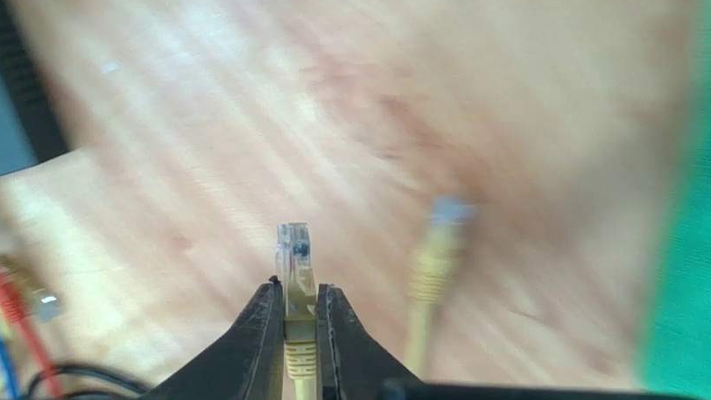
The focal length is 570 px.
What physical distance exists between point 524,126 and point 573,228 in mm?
41

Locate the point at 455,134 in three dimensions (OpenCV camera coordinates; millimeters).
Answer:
(35, -23, 209)

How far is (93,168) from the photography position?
24.8 centimetres

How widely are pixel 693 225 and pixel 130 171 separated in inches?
8.46

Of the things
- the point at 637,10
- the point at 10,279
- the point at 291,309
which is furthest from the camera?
the point at 10,279

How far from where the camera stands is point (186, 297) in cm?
26.1

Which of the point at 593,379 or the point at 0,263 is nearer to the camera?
the point at 593,379

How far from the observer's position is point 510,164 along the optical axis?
208 millimetres

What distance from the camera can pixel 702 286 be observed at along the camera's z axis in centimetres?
19.3

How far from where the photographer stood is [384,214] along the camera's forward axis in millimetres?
225

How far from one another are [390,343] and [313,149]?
9.1 cm

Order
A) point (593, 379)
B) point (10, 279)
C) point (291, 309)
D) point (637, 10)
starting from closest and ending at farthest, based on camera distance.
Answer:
point (291, 309)
point (637, 10)
point (593, 379)
point (10, 279)

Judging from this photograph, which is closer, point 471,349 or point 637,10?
point 637,10

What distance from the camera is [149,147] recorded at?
0.781ft

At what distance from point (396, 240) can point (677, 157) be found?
0.324 ft

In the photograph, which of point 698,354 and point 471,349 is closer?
point 698,354

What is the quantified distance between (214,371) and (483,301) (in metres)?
0.16

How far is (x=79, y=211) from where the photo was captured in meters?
0.26

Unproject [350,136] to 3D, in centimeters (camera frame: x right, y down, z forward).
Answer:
(-0.2, -2.4, 21.7)

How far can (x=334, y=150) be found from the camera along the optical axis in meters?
0.22

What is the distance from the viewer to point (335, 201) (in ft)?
0.75

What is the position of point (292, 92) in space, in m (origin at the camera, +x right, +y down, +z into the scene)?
(-0.025, -0.041, 0.216)

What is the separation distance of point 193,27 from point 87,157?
0.08 meters
